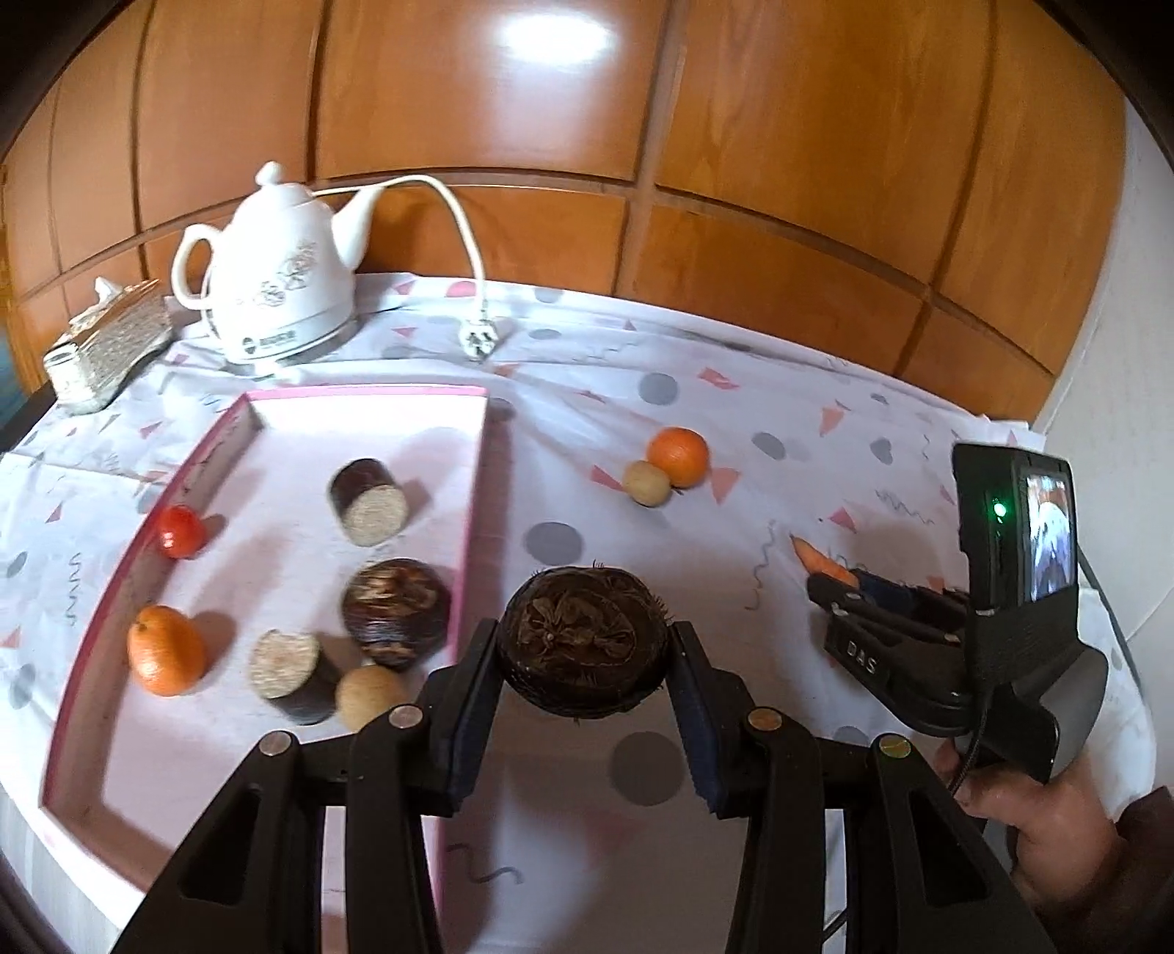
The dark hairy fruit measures 43 mm across.
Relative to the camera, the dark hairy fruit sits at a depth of 102 mm.
